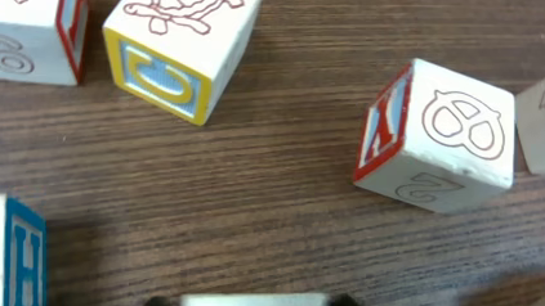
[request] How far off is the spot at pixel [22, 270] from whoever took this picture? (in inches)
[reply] 3 in
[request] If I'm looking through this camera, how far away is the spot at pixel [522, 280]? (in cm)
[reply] 14 cm
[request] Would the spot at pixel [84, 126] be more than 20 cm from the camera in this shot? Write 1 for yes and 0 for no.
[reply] 0
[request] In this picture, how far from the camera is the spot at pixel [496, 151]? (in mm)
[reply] 110 mm
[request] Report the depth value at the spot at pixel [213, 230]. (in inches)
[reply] 5 in
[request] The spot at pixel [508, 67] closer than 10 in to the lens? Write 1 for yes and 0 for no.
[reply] 1
